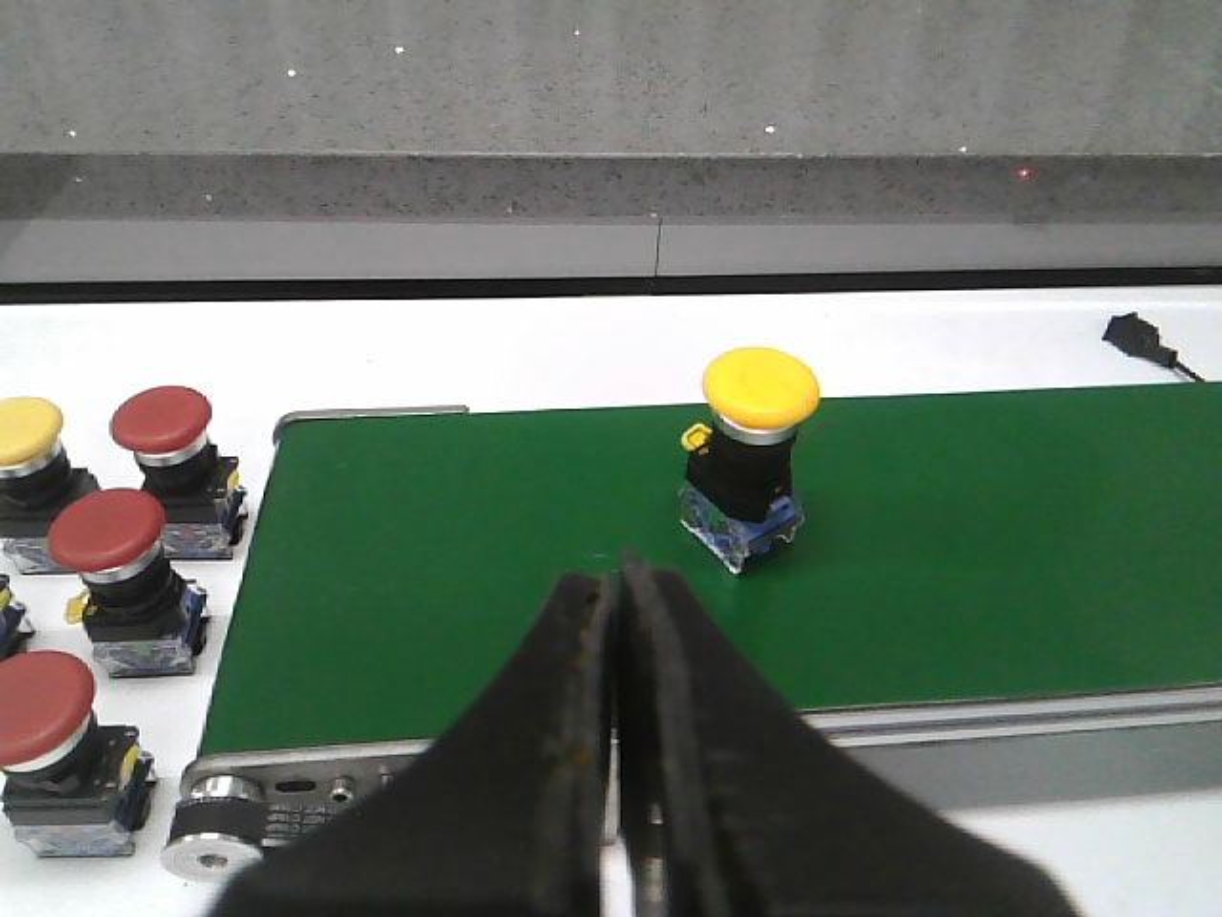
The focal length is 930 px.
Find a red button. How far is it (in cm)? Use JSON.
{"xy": [44, 682], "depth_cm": 28.8}
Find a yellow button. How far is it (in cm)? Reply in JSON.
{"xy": [757, 386], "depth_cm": 30.2}
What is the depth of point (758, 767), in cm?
7.1
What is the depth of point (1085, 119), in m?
0.567
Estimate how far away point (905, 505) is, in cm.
35.8
